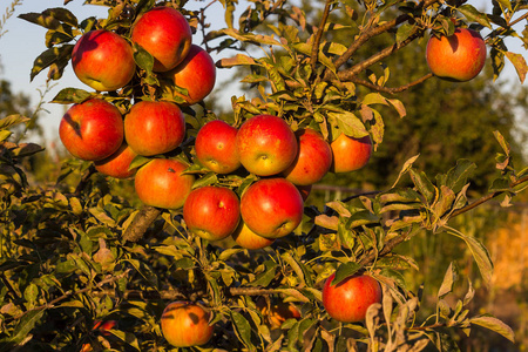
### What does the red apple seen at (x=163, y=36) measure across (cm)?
Somewhere near 7.5 cm.

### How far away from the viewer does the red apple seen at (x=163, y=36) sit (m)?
About 0.972 m.

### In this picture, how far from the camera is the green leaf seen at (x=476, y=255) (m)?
It's about 0.985 m away.

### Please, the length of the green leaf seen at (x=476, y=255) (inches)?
It's about 3.1 in long.

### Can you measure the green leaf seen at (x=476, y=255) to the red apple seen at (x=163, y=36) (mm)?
Around 466 mm, point to point.

